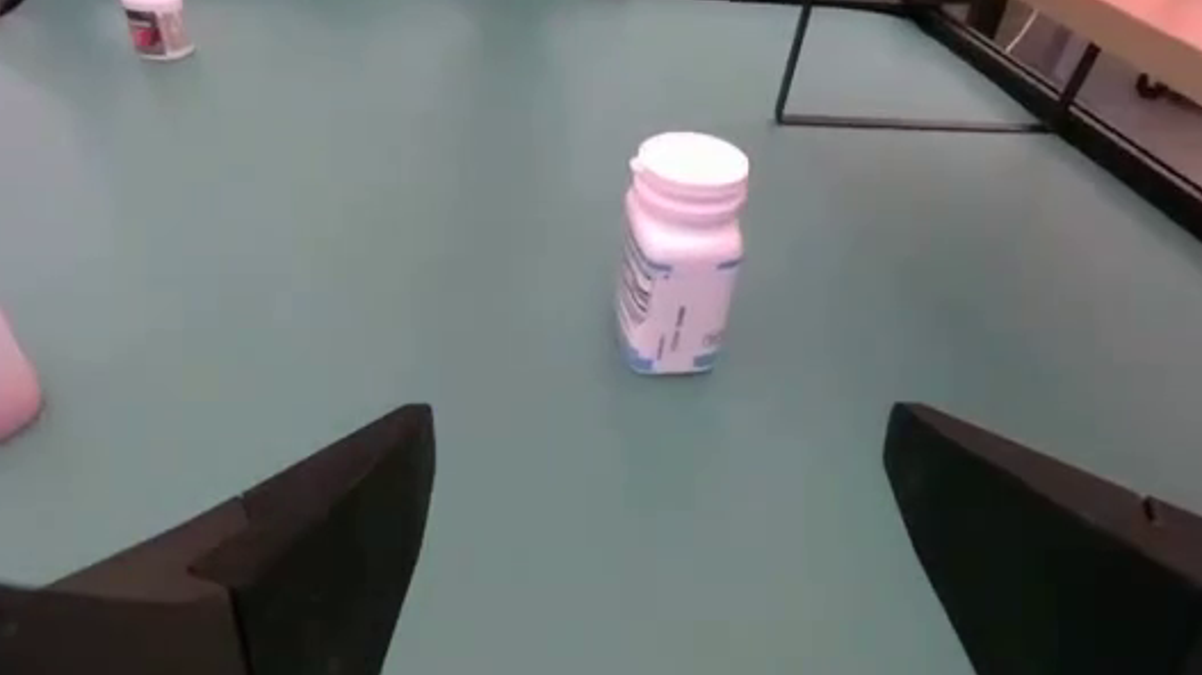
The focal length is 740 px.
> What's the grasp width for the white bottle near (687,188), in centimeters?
Something like 4.1 cm.
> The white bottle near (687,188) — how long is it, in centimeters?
It comes to about 9.0 cm.
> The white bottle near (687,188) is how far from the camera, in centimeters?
Depth: 24.5 cm.
